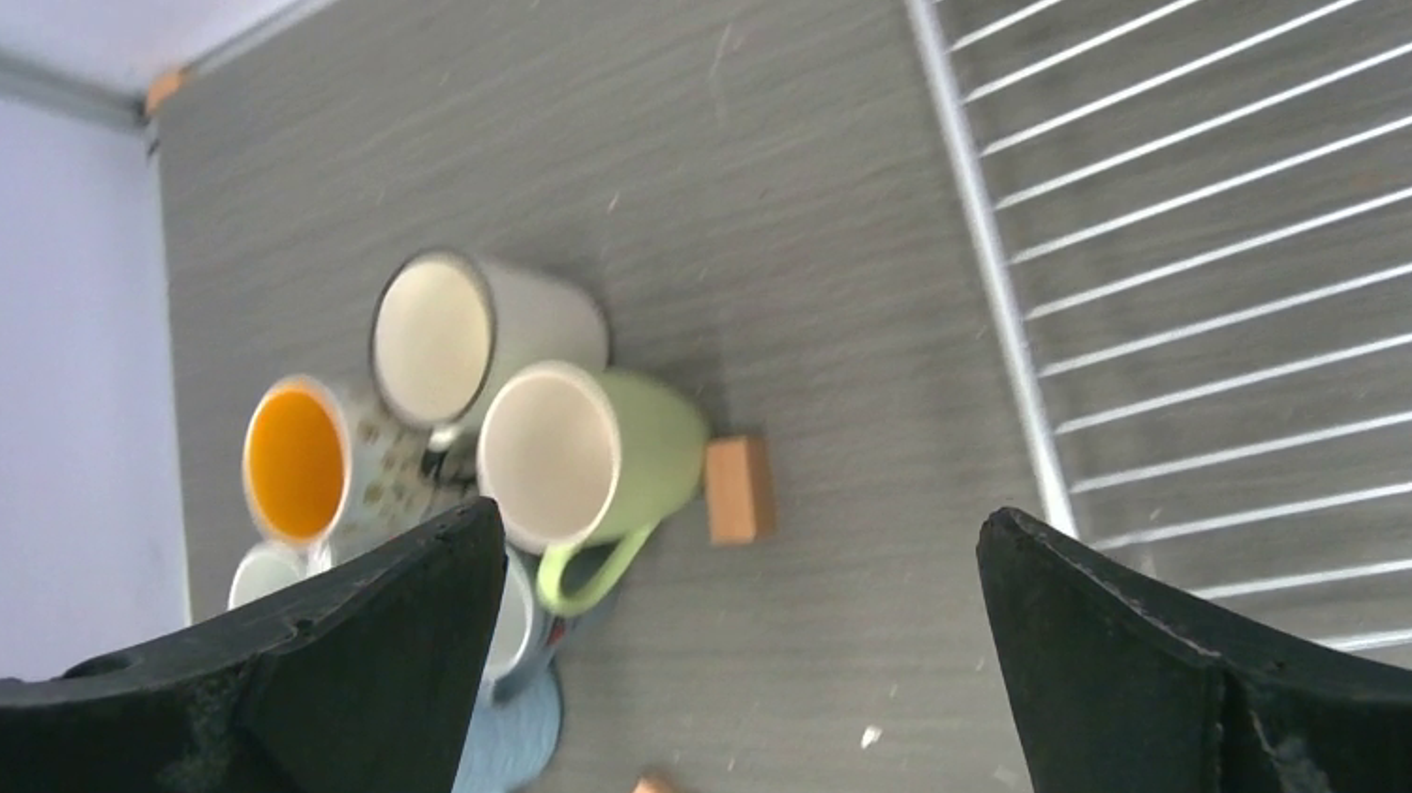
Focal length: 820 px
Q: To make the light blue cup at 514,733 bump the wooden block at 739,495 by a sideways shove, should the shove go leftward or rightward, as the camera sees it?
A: Rightward.
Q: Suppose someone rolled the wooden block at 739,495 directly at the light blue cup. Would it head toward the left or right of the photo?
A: Left.
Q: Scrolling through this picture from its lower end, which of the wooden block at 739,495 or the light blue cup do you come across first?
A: The light blue cup.
